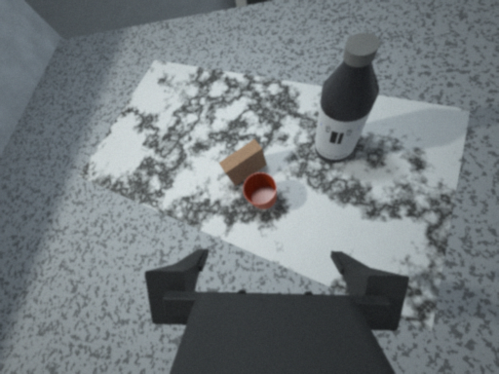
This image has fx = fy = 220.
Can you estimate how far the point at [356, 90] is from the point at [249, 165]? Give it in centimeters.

18.8 cm.

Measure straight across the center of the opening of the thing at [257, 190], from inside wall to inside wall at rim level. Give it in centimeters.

5.0 cm.

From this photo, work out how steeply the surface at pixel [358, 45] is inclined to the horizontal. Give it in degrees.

0°.

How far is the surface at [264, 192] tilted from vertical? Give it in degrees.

90°.

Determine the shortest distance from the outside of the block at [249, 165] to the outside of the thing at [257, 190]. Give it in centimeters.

2.3 cm.

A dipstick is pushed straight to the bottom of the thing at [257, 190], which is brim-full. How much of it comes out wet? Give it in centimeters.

4.4 cm.

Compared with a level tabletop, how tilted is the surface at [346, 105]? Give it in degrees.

64°.

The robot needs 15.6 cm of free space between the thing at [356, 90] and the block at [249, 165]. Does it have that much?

Nope.

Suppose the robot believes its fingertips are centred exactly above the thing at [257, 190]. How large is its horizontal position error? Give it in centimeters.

11.0 cm.

